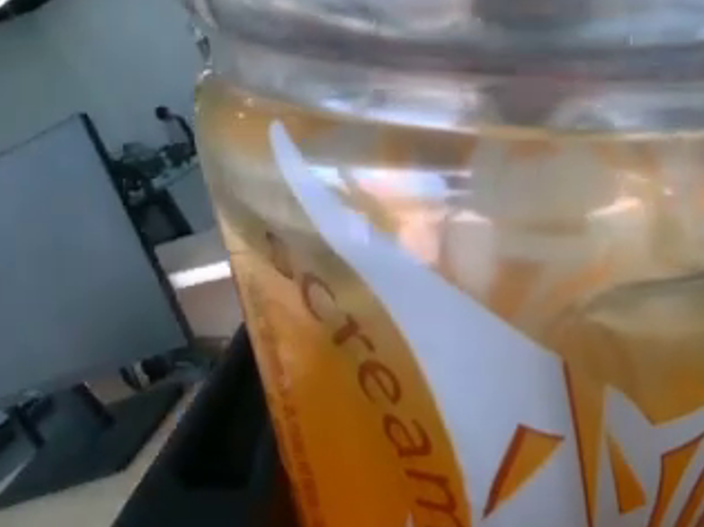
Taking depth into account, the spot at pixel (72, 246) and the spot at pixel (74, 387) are 19.7 cm apart.
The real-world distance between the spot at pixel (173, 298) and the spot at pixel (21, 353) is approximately 24.4 cm.
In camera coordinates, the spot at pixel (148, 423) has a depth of 96.4 cm.
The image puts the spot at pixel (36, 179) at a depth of 86.4 cm.
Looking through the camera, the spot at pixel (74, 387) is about 95.4 cm away.
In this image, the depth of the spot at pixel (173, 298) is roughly 84.8 cm.
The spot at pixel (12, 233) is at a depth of 90.2 cm.
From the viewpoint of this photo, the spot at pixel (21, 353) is 95.4 cm away.
